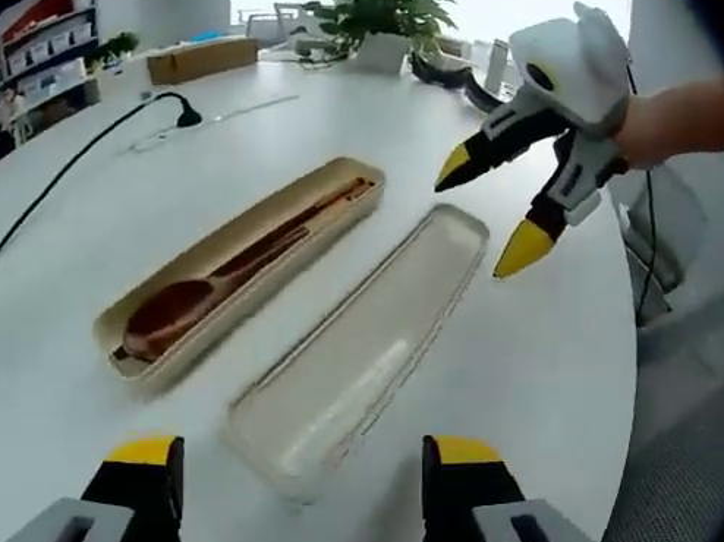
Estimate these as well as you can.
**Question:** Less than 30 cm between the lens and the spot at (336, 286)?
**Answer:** yes

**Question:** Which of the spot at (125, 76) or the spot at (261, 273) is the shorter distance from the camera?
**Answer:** the spot at (261, 273)

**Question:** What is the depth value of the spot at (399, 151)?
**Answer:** around 34.8 cm

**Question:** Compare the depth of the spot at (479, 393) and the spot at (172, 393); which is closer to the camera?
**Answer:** the spot at (172, 393)

